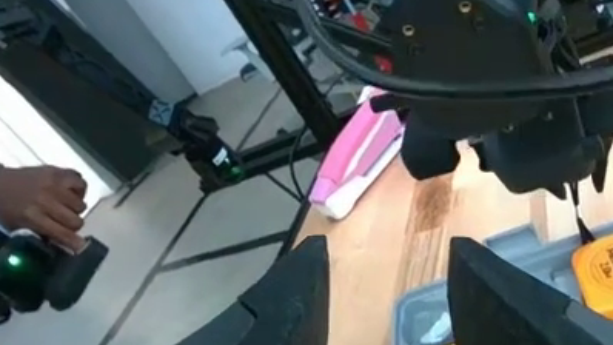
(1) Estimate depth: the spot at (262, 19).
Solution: Close to 675 mm.
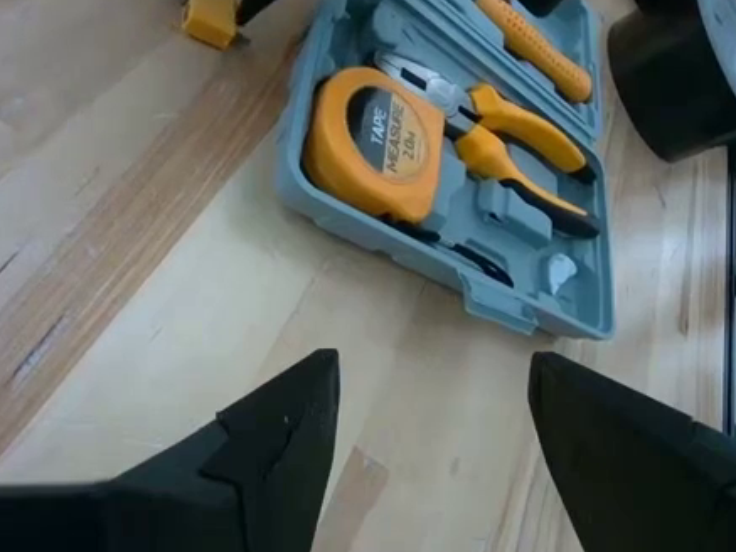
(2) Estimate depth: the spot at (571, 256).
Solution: Close to 304 mm.
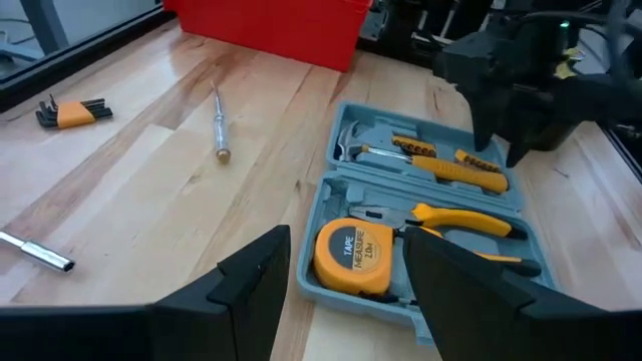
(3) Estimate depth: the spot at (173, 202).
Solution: Close to 274 mm.
